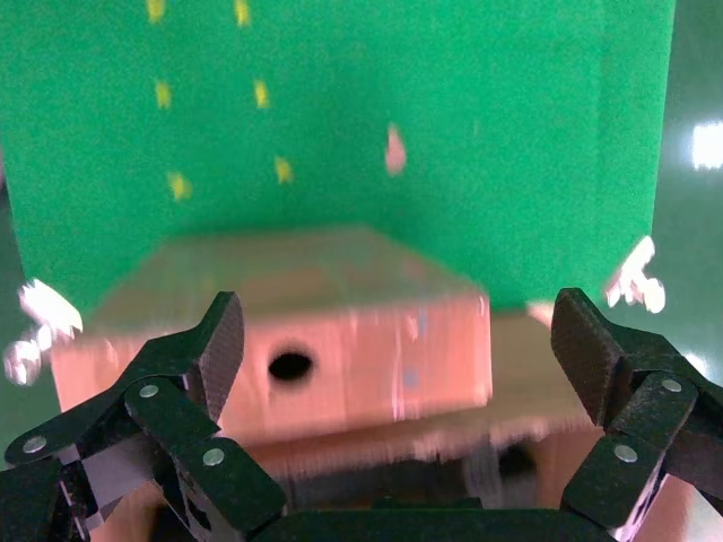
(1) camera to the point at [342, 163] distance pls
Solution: Relative to the camera, the point at [342, 163] sits at a depth of 16.2in.
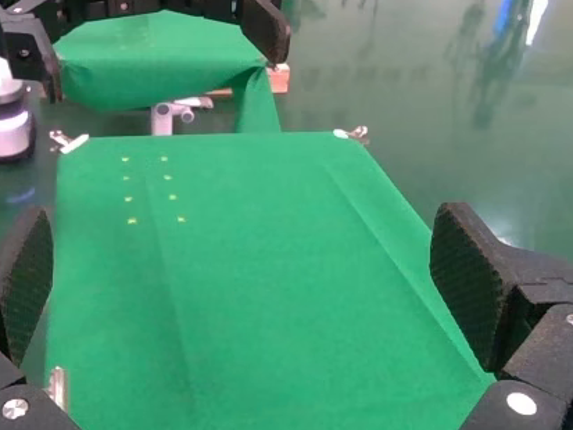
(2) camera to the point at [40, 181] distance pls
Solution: Relative to the camera, the point at [40, 181] sits at a depth of 75.3in.
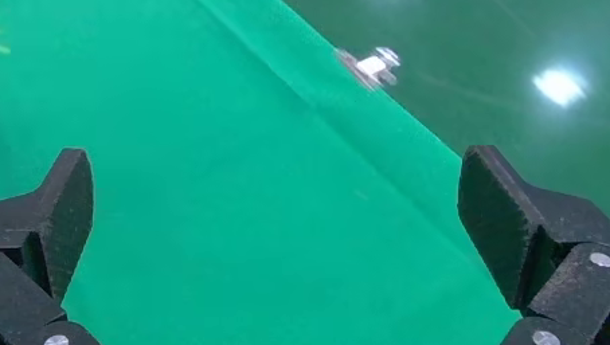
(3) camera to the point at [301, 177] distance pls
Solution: Relative to the camera, the point at [301, 177] sits at a depth of 24.4in.
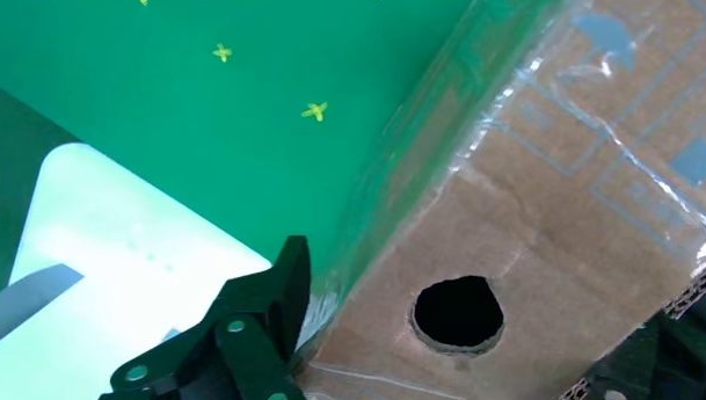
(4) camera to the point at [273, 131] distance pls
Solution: Relative to the camera, the point at [273, 131] sits at a depth of 14.0in.
